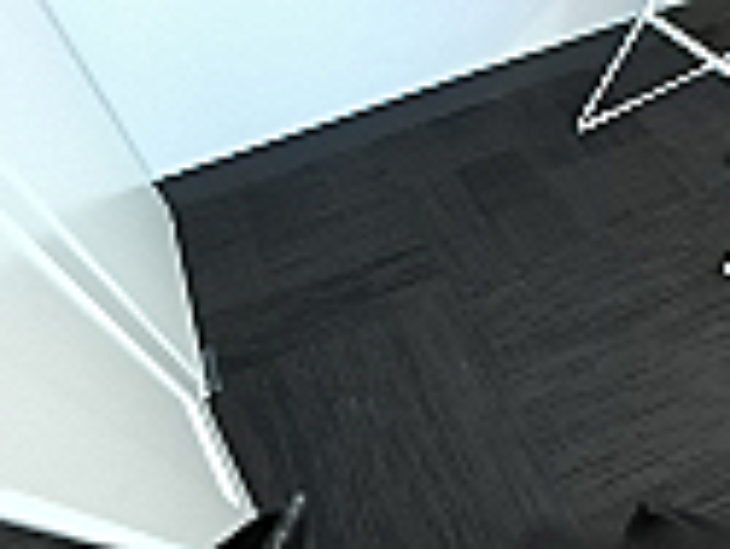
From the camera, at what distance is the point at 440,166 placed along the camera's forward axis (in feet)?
4.151

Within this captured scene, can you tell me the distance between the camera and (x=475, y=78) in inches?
55.33

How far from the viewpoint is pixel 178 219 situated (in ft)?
4.249

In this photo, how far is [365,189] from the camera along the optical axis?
1.258 m

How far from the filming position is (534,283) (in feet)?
3.457

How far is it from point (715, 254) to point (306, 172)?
950 mm

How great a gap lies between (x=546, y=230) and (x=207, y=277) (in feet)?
2.534

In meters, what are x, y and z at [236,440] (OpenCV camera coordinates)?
(-0.241, 0.313, 0.964)

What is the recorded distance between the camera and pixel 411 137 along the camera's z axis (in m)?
1.333

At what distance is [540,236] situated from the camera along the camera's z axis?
3.655 feet

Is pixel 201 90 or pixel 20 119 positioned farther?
pixel 201 90

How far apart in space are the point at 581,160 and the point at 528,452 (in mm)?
715

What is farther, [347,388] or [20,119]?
[347,388]

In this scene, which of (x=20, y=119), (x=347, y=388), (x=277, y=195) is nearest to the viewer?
(x=20, y=119)

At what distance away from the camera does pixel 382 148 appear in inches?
52.22

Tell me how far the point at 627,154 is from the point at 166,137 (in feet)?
3.598

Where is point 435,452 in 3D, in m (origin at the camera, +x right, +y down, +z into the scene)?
(0.125, 0.317, 0.900)

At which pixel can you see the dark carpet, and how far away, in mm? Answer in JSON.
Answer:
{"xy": [493, 335], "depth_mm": 1003}
